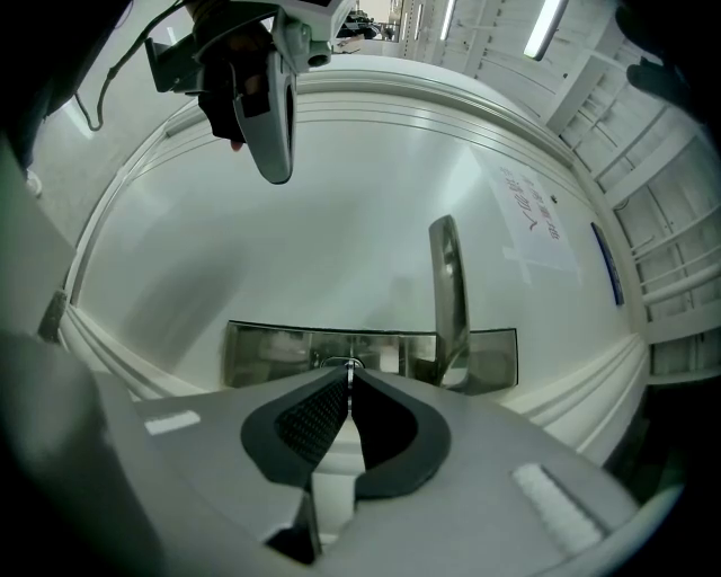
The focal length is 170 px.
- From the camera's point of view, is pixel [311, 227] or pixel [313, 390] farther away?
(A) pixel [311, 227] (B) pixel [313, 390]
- (A)
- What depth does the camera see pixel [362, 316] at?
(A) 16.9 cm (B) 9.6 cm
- (A)
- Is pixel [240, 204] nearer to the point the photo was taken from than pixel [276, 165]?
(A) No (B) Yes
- (A)
